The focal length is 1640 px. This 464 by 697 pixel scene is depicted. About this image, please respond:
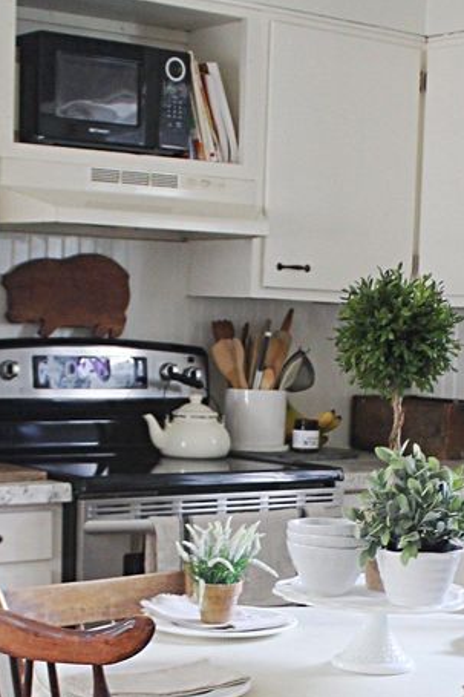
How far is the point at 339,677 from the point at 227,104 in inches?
93.2

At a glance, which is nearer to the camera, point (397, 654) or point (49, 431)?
point (397, 654)

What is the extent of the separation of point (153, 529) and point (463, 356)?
1611 mm

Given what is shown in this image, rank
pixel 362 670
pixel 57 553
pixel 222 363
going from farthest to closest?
pixel 222 363 → pixel 57 553 → pixel 362 670

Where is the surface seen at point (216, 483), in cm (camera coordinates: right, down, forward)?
(-4, 33, 405)

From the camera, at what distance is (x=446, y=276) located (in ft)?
15.9

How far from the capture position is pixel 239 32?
4566 mm

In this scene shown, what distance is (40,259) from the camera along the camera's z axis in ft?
14.7

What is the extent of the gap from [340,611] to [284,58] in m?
2.07

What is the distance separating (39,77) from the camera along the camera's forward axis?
4180 mm

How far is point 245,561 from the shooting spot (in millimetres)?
2742

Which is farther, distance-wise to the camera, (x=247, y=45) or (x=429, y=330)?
(x=247, y=45)

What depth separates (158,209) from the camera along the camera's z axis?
4.35 m

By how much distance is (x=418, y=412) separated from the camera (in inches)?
192

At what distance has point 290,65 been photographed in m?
4.63

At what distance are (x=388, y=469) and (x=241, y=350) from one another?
7.14 feet

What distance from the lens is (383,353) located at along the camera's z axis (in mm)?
2859

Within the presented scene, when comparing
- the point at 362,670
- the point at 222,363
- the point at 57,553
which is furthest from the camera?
the point at 222,363

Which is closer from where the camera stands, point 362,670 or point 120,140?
point 362,670

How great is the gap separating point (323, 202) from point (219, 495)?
3.45 ft

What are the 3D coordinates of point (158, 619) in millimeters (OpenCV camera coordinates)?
(-125, 457, 2747)

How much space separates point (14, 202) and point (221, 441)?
0.88m

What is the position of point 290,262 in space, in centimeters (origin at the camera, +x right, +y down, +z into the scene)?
(16, -24, 463)
